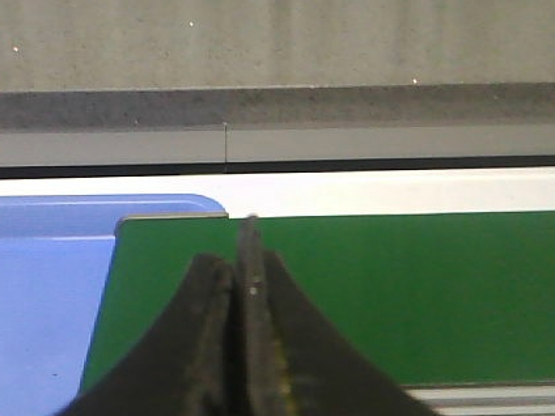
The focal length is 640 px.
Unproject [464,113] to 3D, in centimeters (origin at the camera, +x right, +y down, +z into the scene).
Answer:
(17.5, -9.0, 61.5)

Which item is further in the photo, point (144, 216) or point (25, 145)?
point (25, 145)

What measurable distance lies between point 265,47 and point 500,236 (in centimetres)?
34.1

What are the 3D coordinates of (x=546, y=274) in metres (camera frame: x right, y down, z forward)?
(0.164, 0.039, 0.414)

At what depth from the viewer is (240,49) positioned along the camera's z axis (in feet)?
2.207

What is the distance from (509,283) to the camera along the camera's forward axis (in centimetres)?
40.6

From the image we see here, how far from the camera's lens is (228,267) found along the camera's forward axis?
11.4 centimetres

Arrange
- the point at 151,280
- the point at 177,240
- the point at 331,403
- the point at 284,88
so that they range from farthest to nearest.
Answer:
the point at 284,88 > the point at 177,240 > the point at 151,280 > the point at 331,403

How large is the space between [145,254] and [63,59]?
1.028 feet

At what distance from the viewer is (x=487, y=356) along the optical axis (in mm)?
357

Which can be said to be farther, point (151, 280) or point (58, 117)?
point (58, 117)

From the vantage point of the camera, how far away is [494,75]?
0.623 meters

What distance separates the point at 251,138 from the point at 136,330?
0.294m

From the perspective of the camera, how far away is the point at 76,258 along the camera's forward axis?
1.690 feet

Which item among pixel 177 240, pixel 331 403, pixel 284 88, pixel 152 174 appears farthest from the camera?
pixel 152 174

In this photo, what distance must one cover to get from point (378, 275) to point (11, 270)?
287 mm

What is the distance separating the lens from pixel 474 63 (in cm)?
65.0

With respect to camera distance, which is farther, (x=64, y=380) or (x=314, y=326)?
(x=64, y=380)

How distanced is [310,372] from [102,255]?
1.523ft

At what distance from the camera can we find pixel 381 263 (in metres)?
0.419

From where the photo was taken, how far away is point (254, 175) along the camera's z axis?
632mm

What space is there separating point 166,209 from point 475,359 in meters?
0.278

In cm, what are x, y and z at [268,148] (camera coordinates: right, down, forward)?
(-0.8, -5.8, 62.8)
